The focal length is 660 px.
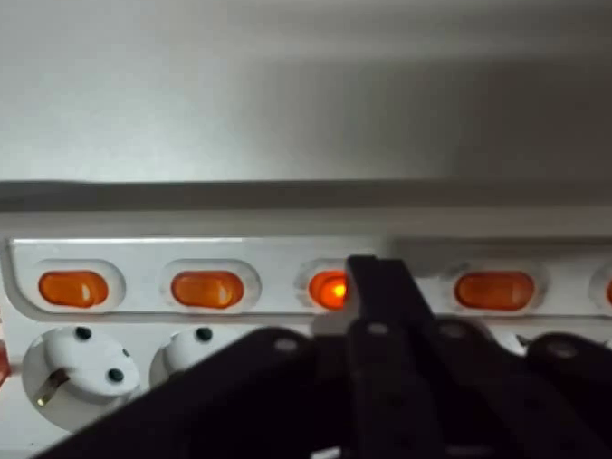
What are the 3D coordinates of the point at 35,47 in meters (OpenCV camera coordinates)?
(-0.090, -0.060, 0.215)

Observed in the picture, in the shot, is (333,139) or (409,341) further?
(333,139)

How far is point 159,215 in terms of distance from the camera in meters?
0.22

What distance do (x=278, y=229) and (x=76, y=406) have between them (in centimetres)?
9.5

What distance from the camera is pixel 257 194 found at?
0.23 meters

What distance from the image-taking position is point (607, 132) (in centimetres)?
21.8

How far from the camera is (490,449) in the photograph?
0.329 feet

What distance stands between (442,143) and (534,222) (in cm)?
3.8

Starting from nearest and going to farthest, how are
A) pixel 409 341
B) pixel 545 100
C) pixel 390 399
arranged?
pixel 390 399
pixel 409 341
pixel 545 100

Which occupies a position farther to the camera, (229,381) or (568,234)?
(568,234)

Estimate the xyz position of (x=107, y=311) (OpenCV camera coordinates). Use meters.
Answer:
(-0.063, 0.026, 0.206)

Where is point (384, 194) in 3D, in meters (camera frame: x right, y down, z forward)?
(0.026, -0.012, 0.226)

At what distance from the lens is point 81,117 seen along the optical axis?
22.2cm

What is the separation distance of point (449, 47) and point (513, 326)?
0.287ft

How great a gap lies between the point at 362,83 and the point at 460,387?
0.13 meters

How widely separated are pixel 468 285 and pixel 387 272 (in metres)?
0.05

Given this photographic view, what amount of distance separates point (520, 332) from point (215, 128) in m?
0.12

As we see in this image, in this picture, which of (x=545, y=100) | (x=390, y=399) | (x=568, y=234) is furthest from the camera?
(x=545, y=100)

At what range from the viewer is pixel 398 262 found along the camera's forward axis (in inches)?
6.52

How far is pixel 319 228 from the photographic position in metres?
0.20

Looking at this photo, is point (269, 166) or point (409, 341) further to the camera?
point (269, 166)

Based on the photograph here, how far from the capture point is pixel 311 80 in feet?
0.71

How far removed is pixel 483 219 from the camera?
21.0 centimetres
